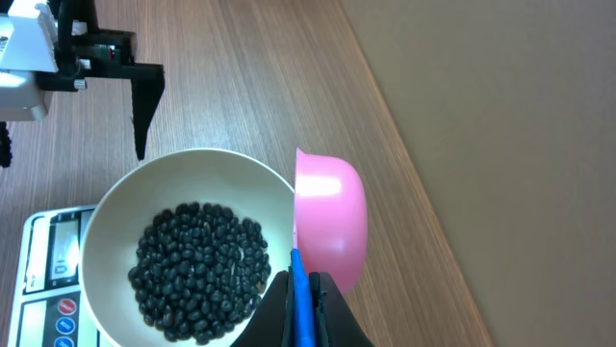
**Question:** From the wrist camera view, how far is the pink scoop from the fingertips?
**Answer:** That's about 0.036 m.

**Question:** I need the approach-axis distance from the fingertips to the round glossy white bowl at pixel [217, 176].
**Answer:** Around 0.192 m to go.

**Question:** Do we move right or left to line up with the round glossy white bowl?
**Answer:** It's left for the round glossy white bowl.

